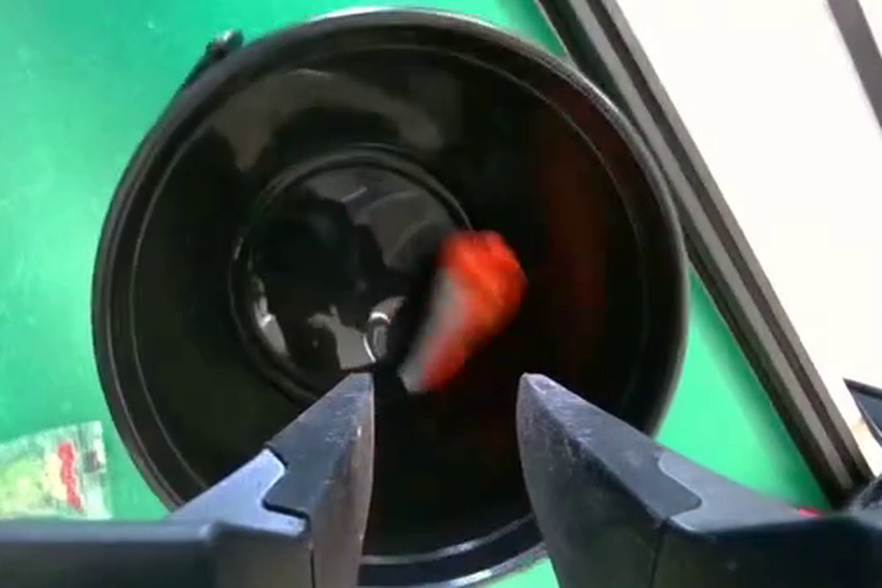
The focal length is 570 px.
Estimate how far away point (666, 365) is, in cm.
15.4
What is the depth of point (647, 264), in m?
0.158
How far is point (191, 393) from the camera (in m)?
0.171
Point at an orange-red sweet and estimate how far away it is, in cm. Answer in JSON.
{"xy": [465, 306], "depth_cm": 22.5}
